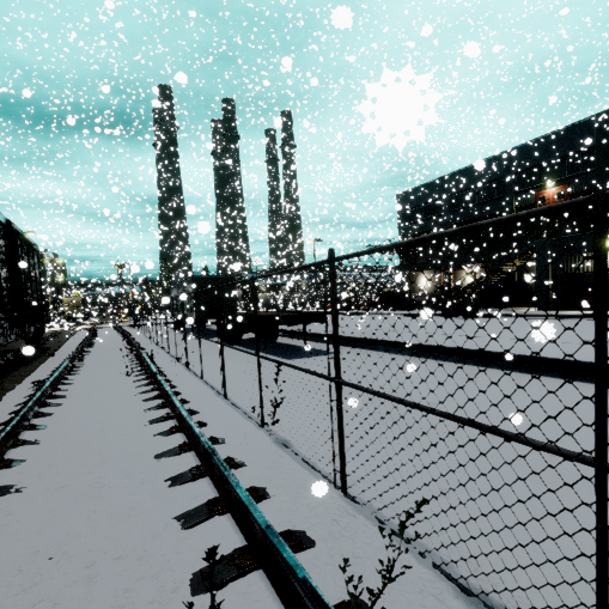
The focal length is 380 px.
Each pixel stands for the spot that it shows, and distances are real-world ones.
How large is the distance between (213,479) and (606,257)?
135 inches

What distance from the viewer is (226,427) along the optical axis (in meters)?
5.14

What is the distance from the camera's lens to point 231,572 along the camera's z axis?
2271 mm

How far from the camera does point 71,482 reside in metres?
3.81

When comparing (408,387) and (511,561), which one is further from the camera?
(408,387)

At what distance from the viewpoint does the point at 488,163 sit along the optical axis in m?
38.4

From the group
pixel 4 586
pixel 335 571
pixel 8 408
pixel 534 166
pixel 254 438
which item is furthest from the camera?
pixel 534 166

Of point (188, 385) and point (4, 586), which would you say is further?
point (188, 385)

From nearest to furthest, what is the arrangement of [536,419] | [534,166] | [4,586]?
[4,586]
[536,419]
[534,166]

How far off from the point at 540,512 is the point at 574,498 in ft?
1.64

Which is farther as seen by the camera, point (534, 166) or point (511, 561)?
point (534, 166)

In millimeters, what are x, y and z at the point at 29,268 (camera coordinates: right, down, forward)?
(-11424, -1412, 16936)

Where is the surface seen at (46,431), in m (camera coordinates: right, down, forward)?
(-3.66, 1.83, 5.61)

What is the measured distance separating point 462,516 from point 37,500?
368cm

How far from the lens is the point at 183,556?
254 cm

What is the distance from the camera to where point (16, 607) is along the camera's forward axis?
223cm

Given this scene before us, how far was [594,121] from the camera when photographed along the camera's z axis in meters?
29.7

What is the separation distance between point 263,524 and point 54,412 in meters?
5.83

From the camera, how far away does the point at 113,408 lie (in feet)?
22.2

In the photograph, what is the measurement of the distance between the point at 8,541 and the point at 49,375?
9.36 metres

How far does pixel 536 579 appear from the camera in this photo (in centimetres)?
213

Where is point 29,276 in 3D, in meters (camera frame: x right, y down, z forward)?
(-11.39, -1.06, 16.87)

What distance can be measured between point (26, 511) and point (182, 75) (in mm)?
5297
